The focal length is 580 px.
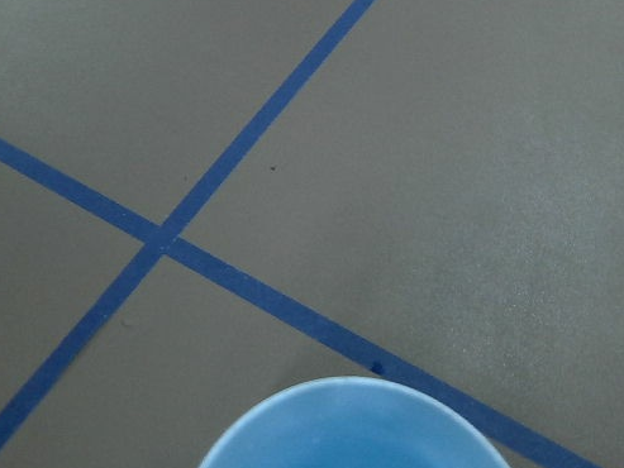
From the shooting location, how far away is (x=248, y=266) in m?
0.24

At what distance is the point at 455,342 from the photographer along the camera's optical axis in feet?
0.74

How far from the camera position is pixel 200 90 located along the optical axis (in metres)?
0.29

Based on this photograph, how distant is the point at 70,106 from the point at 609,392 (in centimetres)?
26.9

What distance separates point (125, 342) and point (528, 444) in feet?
0.50

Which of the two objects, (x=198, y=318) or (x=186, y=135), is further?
(x=186, y=135)

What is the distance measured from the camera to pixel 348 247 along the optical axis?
0.25 m

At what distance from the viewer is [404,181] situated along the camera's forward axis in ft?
0.87

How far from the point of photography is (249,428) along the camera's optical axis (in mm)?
158

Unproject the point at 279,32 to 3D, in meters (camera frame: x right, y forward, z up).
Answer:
(-0.018, 0.315, 0.109)

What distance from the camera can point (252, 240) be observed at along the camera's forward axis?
24.9 centimetres

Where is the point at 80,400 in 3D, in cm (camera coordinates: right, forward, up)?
(-8.6, 21.5, -6.2)

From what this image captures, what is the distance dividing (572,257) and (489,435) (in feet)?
0.28

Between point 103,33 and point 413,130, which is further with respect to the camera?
point 103,33

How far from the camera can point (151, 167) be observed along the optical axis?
10.59 inches

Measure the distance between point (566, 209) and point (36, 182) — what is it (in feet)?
0.78

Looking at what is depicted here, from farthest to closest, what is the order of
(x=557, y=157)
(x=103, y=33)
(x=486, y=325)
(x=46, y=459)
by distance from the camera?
(x=103, y=33) > (x=557, y=157) > (x=486, y=325) > (x=46, y=459)

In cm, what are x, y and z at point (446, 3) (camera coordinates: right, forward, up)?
(7.4, 32.6, 12.8)

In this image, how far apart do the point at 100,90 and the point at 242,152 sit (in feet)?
0.28

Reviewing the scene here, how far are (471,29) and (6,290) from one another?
0.859ft

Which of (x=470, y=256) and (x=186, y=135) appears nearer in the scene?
(x=470, y=256)

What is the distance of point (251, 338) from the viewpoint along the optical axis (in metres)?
0.23

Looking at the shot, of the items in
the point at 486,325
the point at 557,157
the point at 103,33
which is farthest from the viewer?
the point at 103,33
